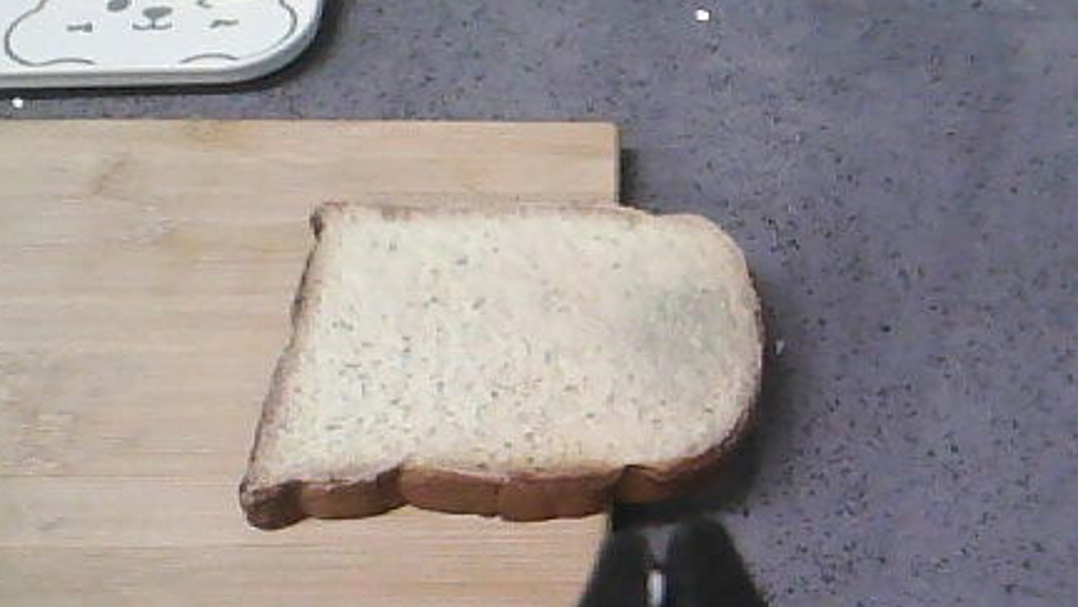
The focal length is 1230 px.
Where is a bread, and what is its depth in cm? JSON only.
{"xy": [515, 363], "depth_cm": 34.6}
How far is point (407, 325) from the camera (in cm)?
35.6
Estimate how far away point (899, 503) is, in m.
0.353
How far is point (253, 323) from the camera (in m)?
0.379
